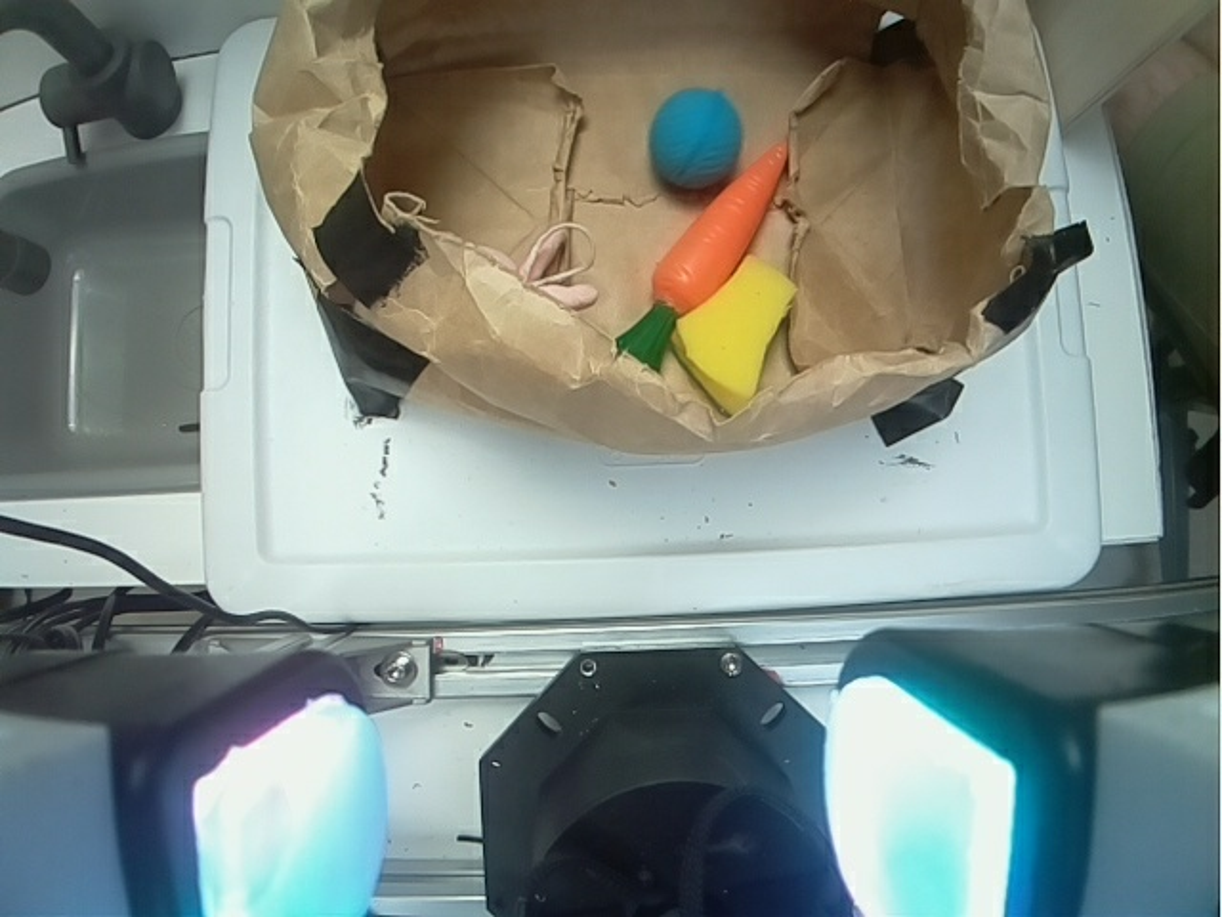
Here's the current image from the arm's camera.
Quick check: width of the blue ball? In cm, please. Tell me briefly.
Roughly 3.8 cm.
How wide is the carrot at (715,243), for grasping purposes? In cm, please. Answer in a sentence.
I'd put it at 2.3 cm.
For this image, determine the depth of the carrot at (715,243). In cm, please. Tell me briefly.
Depth: 25.9 cm.
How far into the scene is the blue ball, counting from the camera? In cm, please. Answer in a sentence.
It's 24.9 cm away.
